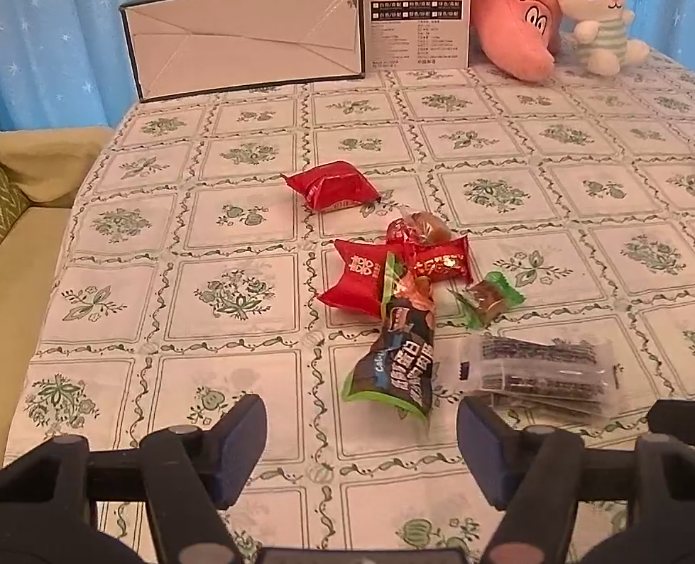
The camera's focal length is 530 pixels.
- between the white carton at (245, 35) and the lone red packet at (331, 185) which is further from camera
A) the lone red packet B) the white carton
- B) the white carton
- I need to know: is the black-and-green bag at (395, 357) over 180 millimeters from the camera?
A) Yes B) No
- A) Yes
- What distance is the pink plush at (518, 10) from the camera at?
A) 576 millimeters B) 1013 millimeters
- A) 576 millimeters
- Tell me how far into the scene the white bunny plush at (596, 6) sits, measured from the camera.
A) 547 millimeters B) 337 millimeters
- A) 547 millimeters
- How much distance separates the camera from the small green-wrapped candy at (491, 297)?
A) 1477 millimeters B) 314 millimeters C) 681 millimeters
- B) 314 millimeters
- Estimate the distance between the camera and pixel (156, 72).
A) 2149 millimeters B) 1102 millimeters C) 565 millimeters
- C) 565 millimeters
